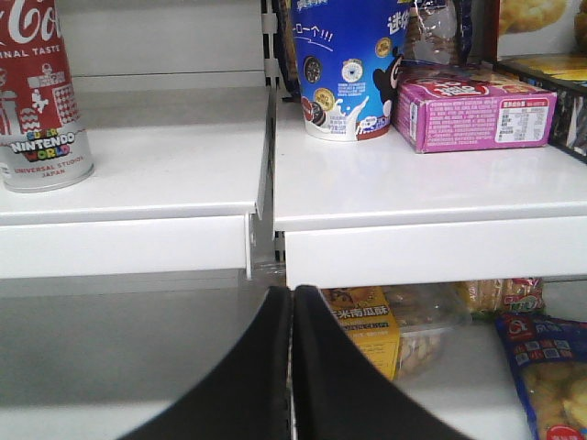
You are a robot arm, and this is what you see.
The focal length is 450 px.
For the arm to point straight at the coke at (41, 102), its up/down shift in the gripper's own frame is 0.034 metres up.
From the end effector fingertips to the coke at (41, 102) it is 0.212 metres.
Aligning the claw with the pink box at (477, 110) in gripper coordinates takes 0.119 metres right and 0.023 metres up.
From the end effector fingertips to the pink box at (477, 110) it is 0.225 metres.
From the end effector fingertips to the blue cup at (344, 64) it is 0.231 metres.
